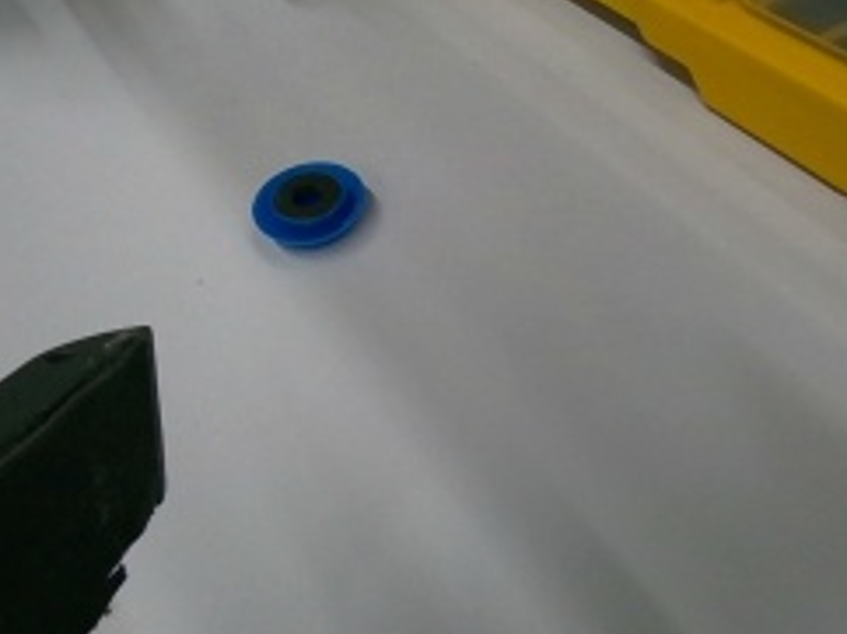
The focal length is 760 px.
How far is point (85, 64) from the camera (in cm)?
26.0
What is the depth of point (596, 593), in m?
0.138
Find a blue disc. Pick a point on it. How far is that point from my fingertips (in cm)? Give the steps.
Where the fingertips would meet: pixel (513, 338), depth ≈ 11.2 cm
Blue disc: pixel (313, 197), depth ≈ 20.1 cm
Ahead = object depth − fingertip depth = 20.1 − 11.2 = 8.9 cm
Right of the fingertips ≈ -4.6 cm
Down from the fingertips ≈ -3.2 cm
Total distance = √(ahead² + right² + down²) = √(8.9² + (-4.6)² + (-3.2)²) = 10.5 cm
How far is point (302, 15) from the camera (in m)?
0.268
